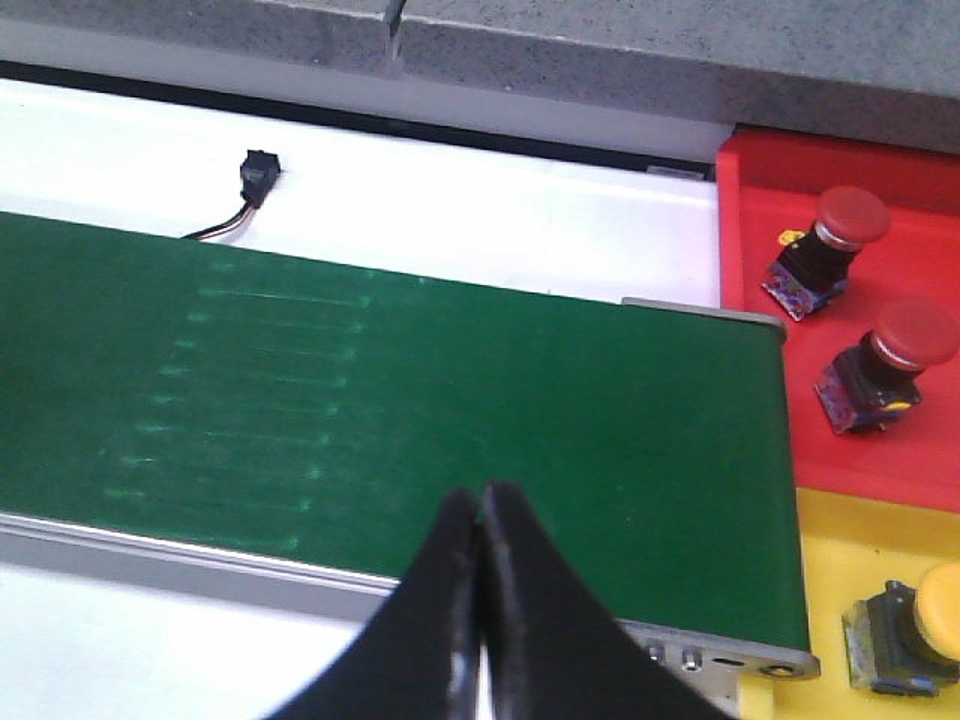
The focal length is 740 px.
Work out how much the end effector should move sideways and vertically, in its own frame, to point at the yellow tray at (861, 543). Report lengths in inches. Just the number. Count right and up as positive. (7.2, -5.8)
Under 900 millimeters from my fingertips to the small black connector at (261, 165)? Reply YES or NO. YES
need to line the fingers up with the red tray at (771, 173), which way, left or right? right
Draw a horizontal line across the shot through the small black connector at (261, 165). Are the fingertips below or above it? below
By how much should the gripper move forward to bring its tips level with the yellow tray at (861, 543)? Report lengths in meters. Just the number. 0.209
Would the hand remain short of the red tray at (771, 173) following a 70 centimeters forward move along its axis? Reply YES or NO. NO
